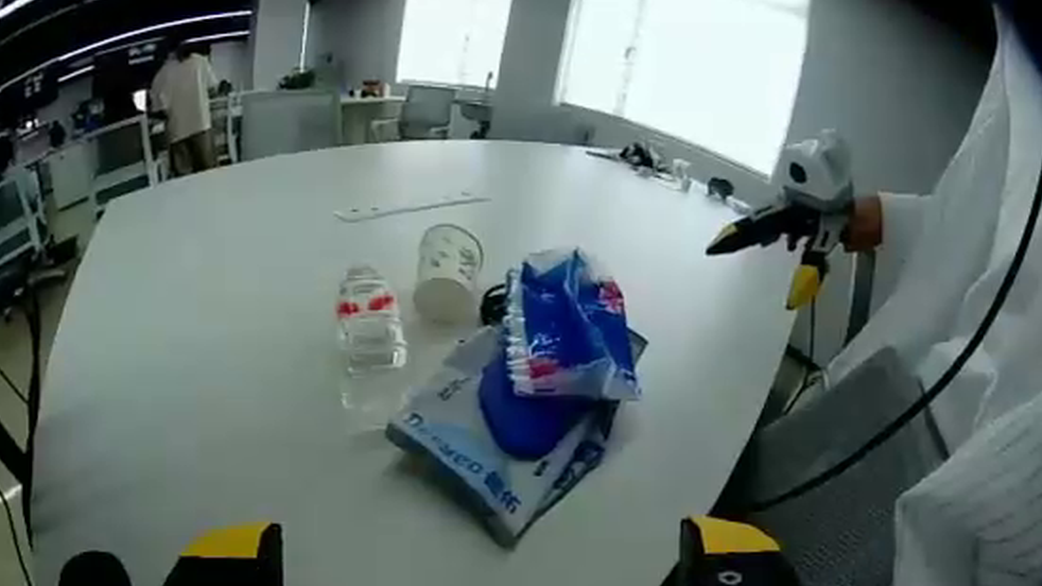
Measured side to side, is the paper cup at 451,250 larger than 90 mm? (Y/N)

N

